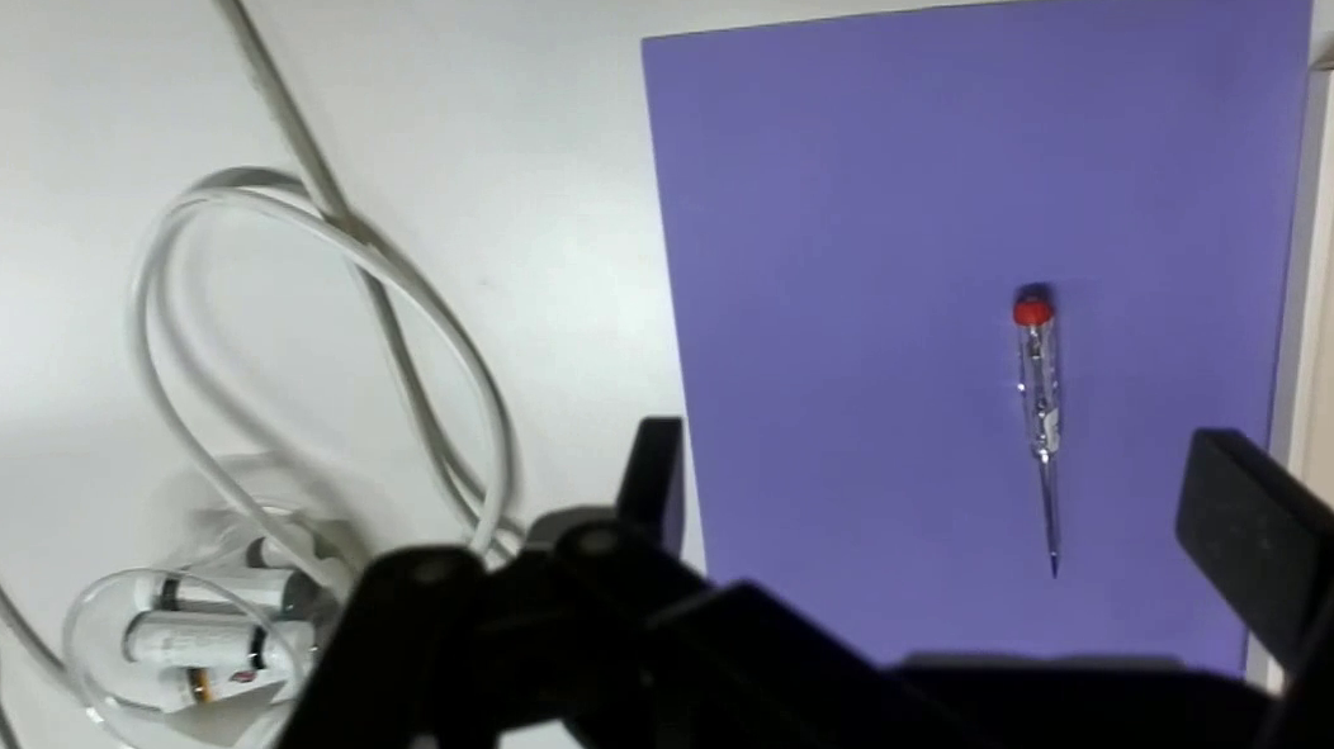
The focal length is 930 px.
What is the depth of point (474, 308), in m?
0.43
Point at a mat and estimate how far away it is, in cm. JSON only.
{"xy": [836, 246], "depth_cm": 39.9}
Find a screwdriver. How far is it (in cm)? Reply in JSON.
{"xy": [1040, 396], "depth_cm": 40.3}
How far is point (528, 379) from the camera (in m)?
0.44
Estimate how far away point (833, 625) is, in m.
0.46
